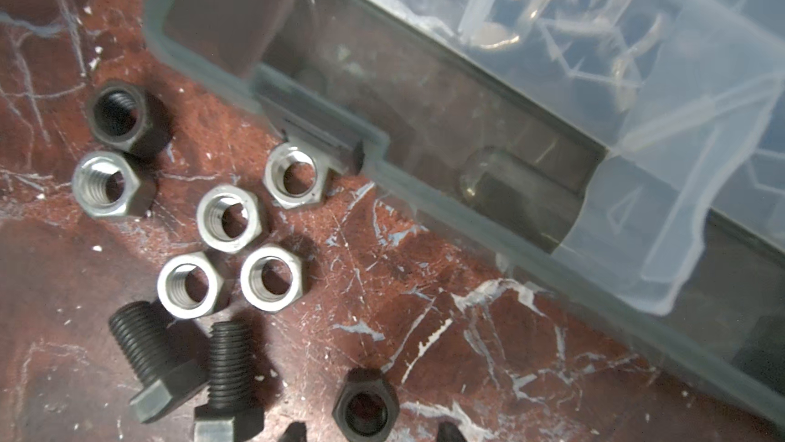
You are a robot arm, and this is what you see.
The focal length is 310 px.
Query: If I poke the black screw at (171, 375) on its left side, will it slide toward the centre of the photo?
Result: yes
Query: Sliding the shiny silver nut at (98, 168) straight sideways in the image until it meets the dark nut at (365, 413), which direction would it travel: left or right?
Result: right
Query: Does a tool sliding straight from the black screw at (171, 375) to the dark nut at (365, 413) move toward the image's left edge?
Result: no
